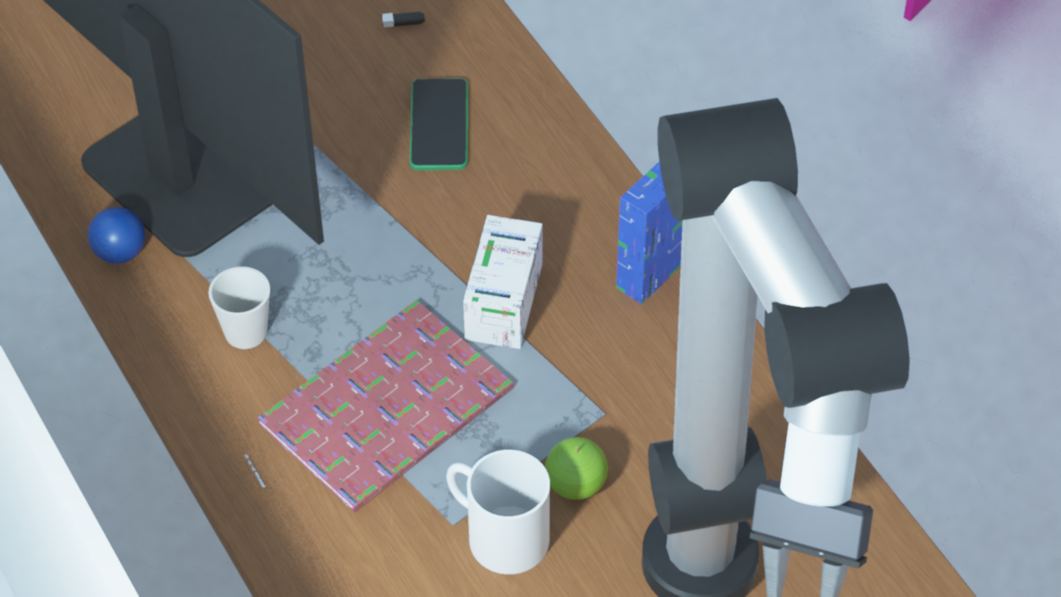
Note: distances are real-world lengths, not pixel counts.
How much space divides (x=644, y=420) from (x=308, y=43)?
2.337ft

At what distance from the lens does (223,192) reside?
9.578 ft

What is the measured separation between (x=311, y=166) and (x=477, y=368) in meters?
0.31

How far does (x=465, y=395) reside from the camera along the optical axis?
2.74 meters

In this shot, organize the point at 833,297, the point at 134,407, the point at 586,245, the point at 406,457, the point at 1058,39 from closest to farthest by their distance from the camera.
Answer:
the point at 833,297
the point at 406,457
the point at 586,245
the point at 134,407
the point at 1058,39

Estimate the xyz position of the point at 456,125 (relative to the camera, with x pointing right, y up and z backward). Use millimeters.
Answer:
(-91, 213, -2990)

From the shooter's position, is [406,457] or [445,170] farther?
[445,170]

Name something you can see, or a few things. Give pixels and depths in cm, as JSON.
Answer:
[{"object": "cup", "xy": [241, 305], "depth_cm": 280.3}, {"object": "mug", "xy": [505, 510], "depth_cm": 265.5}]

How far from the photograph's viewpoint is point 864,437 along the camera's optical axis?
11.550 ft

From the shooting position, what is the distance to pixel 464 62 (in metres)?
3.06

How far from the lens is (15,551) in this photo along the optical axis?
9.912 feet

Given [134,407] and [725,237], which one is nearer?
[725,237]

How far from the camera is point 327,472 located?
267.5 centimetres

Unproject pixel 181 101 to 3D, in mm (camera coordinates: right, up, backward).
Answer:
(-403, 228, -2805)

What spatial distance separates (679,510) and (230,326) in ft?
2.00

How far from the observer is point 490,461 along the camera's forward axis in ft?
8.46

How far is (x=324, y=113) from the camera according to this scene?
3.01 metres

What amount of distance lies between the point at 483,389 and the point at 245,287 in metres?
0.30
